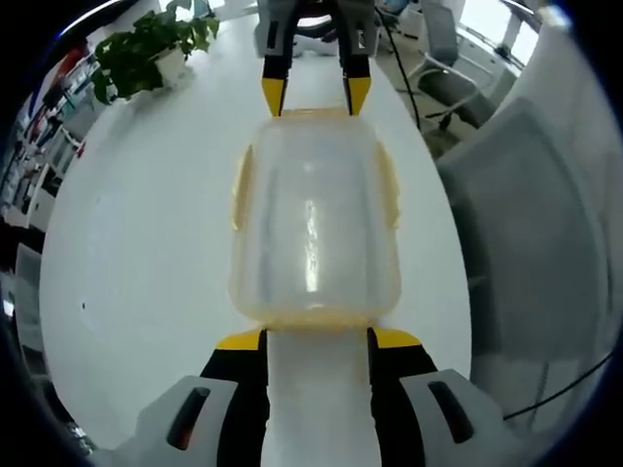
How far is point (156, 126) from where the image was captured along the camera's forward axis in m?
0.287

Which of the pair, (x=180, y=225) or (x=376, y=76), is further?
(x=376, y=76)

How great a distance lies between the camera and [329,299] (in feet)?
0.599

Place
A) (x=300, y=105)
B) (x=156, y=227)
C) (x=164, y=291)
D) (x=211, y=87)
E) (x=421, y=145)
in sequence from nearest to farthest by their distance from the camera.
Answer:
(x=164, y=291) < (x=156, y=227) < (x=421, y=145) < (x=300, y=105) < (x=211, y=87)

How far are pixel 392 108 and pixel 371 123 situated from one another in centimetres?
6.7

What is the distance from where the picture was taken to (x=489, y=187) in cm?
18.3

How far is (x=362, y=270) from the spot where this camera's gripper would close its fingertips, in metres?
0.081

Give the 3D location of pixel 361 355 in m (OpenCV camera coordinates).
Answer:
(0.042, 0.113, 0.166)

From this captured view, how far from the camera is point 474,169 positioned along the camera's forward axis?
0.646 feet

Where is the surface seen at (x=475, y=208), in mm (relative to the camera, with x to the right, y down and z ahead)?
(201, -32, 204)

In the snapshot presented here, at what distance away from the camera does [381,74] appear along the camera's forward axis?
327mm

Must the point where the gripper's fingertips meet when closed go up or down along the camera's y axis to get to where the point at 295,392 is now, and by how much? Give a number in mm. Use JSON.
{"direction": "down", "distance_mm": 99}

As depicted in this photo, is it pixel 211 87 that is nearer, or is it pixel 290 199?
pixel 290 199

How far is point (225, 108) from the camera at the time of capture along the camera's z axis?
0.935 feet

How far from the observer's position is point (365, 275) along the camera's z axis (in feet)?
0.620

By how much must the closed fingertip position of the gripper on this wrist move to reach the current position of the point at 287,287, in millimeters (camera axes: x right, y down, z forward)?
(-25, -1, 62)

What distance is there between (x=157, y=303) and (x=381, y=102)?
1.427 ft

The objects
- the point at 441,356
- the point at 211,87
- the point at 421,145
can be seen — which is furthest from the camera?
the point at 211,87

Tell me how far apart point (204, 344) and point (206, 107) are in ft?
1.250

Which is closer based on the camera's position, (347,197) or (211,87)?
(347,197)

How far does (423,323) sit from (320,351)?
0.347 feet

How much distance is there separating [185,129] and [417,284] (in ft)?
1.352

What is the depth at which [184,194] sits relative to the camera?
22.6 cm

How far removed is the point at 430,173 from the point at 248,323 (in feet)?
0.906

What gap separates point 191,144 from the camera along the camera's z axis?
257mm

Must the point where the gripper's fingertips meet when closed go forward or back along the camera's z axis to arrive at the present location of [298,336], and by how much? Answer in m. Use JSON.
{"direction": "forward", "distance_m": 0.048}

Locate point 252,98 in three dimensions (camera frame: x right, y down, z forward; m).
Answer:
(-0.112, -0.235, 0.291)
